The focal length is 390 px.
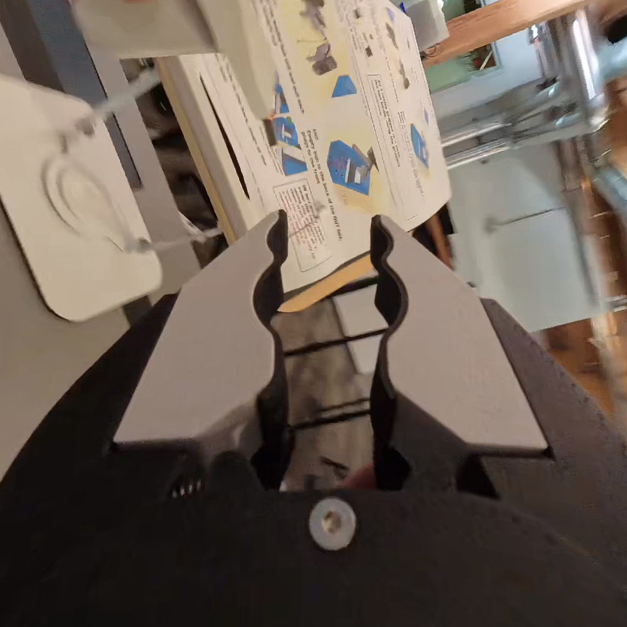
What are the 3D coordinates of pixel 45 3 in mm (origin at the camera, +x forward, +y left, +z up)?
(399, 298, 349)

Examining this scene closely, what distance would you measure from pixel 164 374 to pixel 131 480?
0.019m

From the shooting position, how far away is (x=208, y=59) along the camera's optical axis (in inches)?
11.67

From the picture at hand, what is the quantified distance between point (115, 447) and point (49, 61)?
50.1cm

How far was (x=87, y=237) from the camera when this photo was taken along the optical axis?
386 mm

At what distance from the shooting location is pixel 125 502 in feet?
0.200

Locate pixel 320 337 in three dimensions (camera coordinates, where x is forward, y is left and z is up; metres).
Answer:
(4.057, -0.088, -0.187)

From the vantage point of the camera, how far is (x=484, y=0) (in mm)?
3014

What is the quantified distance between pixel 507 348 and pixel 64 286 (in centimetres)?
37.5

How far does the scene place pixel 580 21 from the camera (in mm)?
2151

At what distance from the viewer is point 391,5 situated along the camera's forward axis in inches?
17.93

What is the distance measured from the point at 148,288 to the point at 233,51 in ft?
1.231

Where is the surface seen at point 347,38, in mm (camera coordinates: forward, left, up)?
(376, -37, 298)

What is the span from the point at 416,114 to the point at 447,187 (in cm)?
13.5

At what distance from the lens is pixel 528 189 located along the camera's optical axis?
4066 millimetres

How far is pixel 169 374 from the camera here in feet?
0.254

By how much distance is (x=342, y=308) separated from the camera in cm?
494.1
